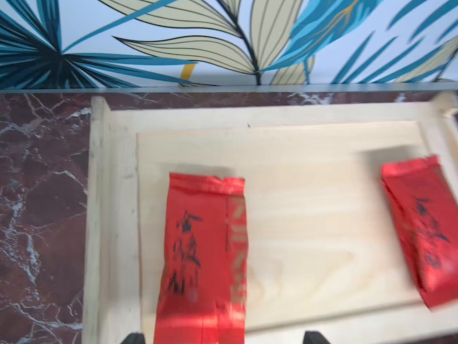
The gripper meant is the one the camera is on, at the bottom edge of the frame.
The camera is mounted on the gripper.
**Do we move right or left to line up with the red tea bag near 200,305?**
left

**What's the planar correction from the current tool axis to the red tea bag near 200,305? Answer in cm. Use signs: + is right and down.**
(-1.3, 2.8)

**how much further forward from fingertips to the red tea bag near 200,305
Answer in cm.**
4.2

